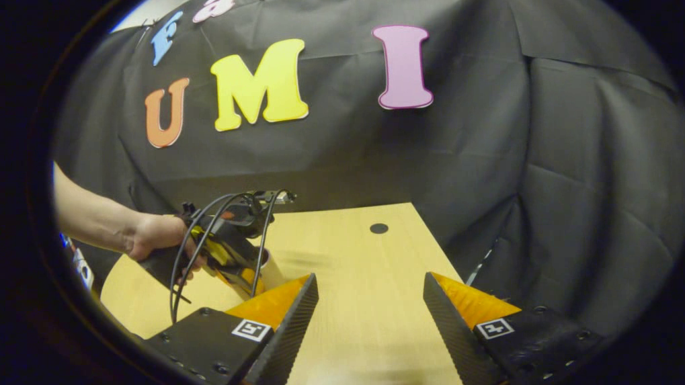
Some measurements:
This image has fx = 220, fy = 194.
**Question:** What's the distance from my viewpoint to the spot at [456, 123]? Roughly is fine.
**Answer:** approximately 0.55 m

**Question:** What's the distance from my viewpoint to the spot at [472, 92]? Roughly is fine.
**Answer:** approximately 0.49 m

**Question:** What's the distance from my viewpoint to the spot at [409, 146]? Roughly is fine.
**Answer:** approximately 0.61 m

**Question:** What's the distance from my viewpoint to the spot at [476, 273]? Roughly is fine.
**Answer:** approximately 0.81 m

